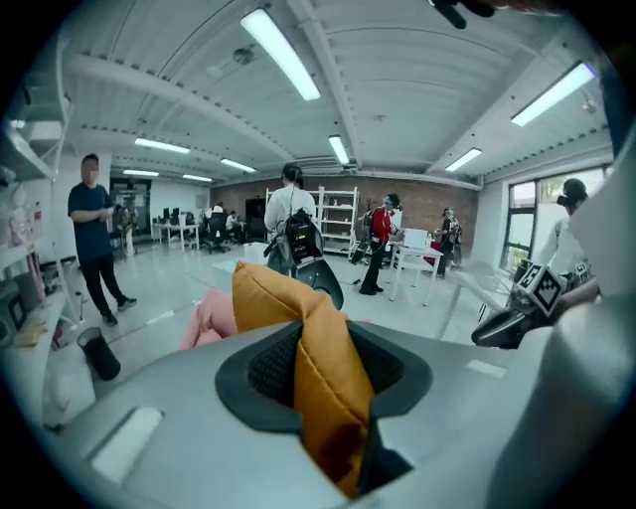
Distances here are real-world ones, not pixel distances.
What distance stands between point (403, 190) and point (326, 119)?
291.6 centimetres

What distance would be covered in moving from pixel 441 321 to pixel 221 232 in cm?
500.6

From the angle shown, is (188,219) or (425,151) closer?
(425,151)

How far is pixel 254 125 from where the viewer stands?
230.1 centimetres

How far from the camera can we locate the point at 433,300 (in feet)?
6.61

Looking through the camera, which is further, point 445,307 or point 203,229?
point 203,229

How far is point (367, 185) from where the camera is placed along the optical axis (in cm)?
411.3

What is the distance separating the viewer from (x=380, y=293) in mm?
2257

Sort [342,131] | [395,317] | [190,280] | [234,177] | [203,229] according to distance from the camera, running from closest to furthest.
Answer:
[395,317], [190,280], [342,131], [203,229], [234,177]

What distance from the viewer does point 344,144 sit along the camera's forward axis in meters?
3.02

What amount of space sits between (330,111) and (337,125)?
1.368 feet

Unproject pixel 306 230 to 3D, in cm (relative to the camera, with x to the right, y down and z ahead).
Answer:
(-9.5, -15.1, 112.2)

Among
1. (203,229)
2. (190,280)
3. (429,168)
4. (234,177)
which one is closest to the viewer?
(190,280)

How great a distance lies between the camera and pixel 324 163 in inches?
154.14

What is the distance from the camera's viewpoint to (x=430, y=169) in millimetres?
3047

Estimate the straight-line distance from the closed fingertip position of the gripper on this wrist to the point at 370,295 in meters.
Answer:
2.33

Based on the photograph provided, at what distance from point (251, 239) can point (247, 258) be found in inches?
88.34

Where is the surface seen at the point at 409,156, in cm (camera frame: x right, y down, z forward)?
(224.6, -231.9, 303.2)

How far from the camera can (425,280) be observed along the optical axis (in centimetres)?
275.1

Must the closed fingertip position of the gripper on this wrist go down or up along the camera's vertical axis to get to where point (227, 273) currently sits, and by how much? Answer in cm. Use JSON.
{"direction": "down", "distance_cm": 22.9}

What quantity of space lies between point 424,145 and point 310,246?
3357 millimetres

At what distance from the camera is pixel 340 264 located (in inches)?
140.71

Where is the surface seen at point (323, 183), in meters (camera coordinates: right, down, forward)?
(0.133, -2.076, 4.440)

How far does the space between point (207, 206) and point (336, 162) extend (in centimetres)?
516.7

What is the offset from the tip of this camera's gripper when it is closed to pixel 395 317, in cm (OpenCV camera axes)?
(94.1, 79.6, 156.0)

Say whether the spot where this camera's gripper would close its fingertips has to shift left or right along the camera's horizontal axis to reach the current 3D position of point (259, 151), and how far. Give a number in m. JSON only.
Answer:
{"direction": "left", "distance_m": 1.622}

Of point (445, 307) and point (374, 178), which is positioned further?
point (374, 178)
